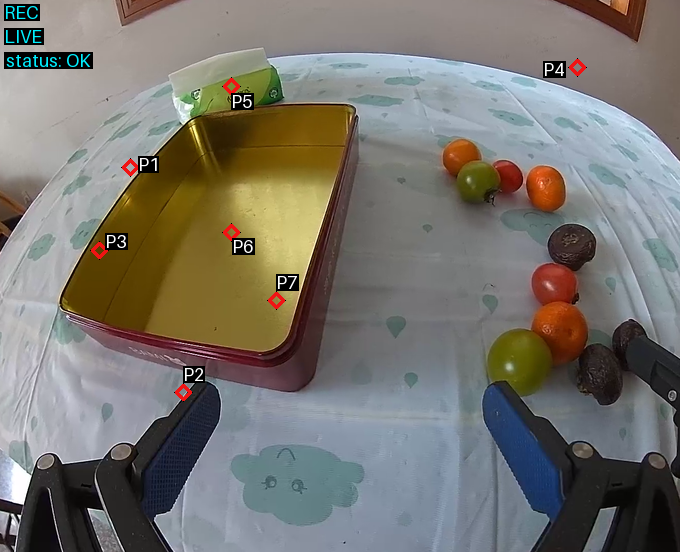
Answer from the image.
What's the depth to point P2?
6.4 inches
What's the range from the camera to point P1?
13.0 inches
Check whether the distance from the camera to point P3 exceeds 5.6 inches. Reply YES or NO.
YES
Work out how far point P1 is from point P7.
12.4 inches
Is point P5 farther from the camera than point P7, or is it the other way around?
point P5
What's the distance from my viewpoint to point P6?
9.3 inches
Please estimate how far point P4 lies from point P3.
43.2 inches
